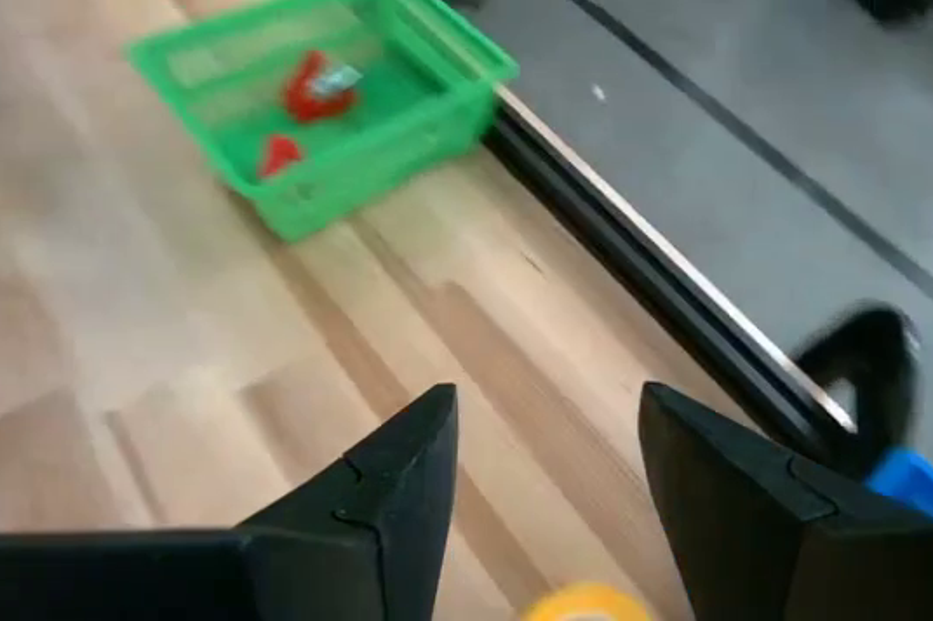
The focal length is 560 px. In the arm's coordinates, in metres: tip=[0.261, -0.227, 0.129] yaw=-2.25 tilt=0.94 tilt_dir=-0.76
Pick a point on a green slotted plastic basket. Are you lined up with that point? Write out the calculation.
Green slotted plastic basket: at (394, 133)
Spot straight below the gripper: (491, 541)
Offset right in the image ≈ -0.052 m
Offset up in the image ≈ 0.163 m
Image right, in the arm's axes = (cos(yaw), sin(yaw)) = (cos(-2.25), sin(-2.25)) = (-0.628, -0.778)
Image up, in the arm's axes = (-sin(yaw), cos(yaw)) = (0.778, -0.628)
Move = offset right × image right + offset up × image up = -0.052 × (-0.628, -0.778) + 0.163 × (0.778, -0.628) = (0.159, -0.062) m
New position = tip + move = (0.261, -0.227) + (0.159, -0.062) = (0.420, -0.289) m
Distance to move = √(0.159² + (-0.062)²) = 0.171 m
Lined up (within 0.02 m)? 0.171 ≥ 0.02, so no
